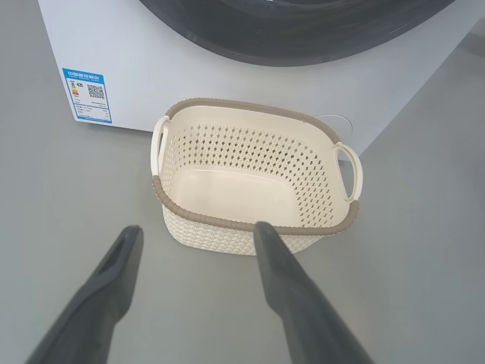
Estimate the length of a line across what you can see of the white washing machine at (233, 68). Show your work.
Real size ≈ 56.7 cm
Endpoints: (58, 68), (436, 68)
Size in the image = 436 - 58 = 378 px
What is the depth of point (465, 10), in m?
0.33
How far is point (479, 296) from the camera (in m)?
0.46
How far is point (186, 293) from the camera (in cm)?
39.6
